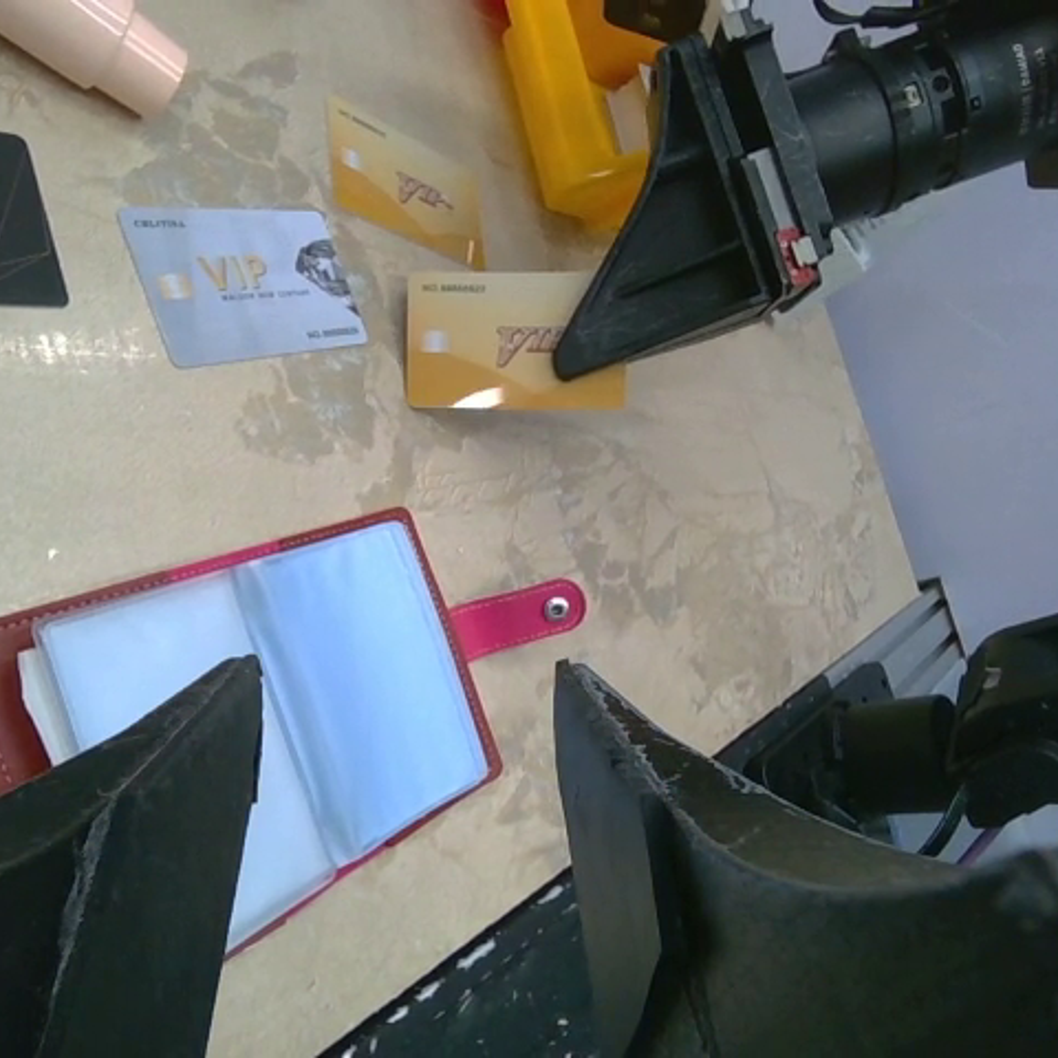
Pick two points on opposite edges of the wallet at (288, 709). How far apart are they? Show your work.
Actual size ≈ 10.1 cm
Opposite edges: (244, 551), (336, 880)
Size in the image = √((336 - 244)² + (880 - 551)²) = 342 px
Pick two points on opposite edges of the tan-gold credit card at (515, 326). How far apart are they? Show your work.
Actual size ≈ 5.3 cm
Opposite edges: (515, 274), (515, 408)
Size in the image = 408 - 274 = 134 px
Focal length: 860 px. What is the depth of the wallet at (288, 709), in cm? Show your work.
Distance from the camera = focal length × actual size / size in the image = 860 × 10.1 / 342 = 25.4 cm
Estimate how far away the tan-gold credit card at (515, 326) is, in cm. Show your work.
Distance from the camera = focal length × actual size / size in the image = 860 × 5.3 / 134 = 34.0 cm
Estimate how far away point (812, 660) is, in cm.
52.8
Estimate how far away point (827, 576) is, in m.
0.576
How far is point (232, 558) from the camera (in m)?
0.260
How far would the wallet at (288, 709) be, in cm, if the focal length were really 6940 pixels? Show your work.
Distance from the camera = focal length × actual size / size in the image = 6940 × 10.1 / 342 = 205.0 cm
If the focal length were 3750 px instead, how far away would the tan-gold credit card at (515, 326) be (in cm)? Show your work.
Distance from the camera = focal length × actual size / size in the image = 3750 × 5.3 / 134 = 148.3 cm
